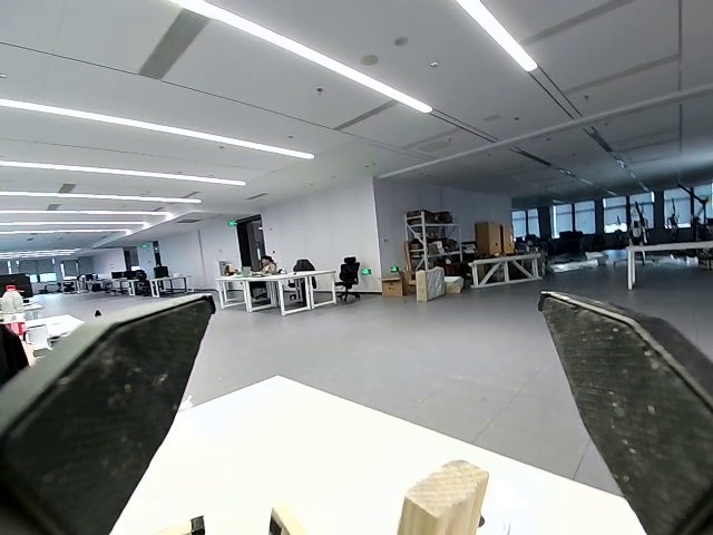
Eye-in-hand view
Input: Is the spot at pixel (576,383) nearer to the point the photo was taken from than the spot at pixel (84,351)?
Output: Nope
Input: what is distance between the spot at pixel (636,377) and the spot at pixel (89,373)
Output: 96 millimetres
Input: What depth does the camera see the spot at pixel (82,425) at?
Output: 53 millimetres from the camera.
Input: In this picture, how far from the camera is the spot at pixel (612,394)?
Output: 69 millimetres.
